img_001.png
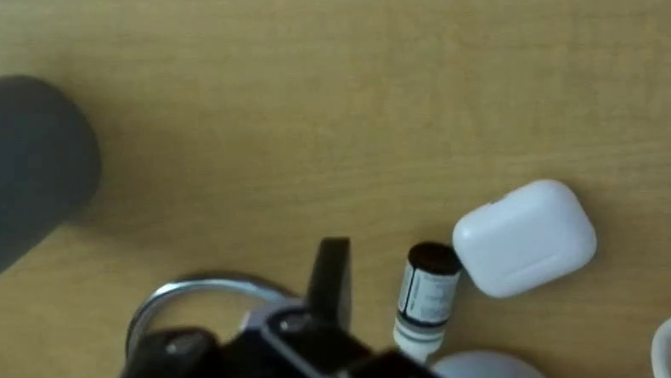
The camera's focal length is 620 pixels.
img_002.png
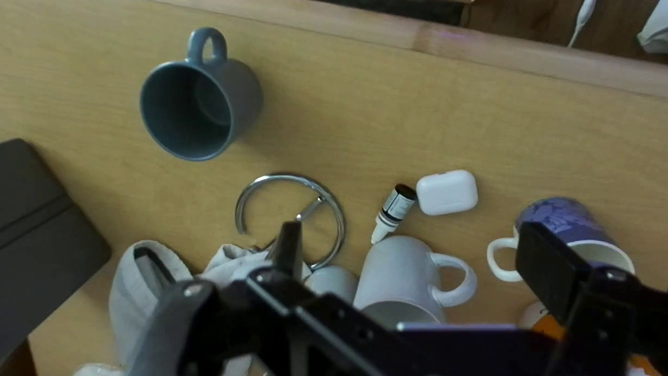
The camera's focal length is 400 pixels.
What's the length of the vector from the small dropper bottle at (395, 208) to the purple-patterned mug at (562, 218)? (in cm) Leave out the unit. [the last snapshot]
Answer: 15.2
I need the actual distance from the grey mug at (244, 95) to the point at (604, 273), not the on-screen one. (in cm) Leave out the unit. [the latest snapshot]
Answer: 31.8
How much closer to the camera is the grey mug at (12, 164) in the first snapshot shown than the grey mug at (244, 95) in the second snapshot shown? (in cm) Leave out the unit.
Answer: 9.4
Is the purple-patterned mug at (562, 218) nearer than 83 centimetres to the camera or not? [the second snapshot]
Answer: yes
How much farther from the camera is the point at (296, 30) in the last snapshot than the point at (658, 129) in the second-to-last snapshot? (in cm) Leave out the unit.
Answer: 13.8
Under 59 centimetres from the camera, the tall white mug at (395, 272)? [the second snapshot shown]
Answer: yes
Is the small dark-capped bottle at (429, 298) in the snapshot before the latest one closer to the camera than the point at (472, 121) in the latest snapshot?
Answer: yes
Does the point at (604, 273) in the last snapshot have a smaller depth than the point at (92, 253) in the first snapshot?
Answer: yes
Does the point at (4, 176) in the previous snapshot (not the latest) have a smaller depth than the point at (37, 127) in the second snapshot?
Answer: yes
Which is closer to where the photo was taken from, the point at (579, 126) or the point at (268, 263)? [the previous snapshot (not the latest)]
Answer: point at (579, 126)
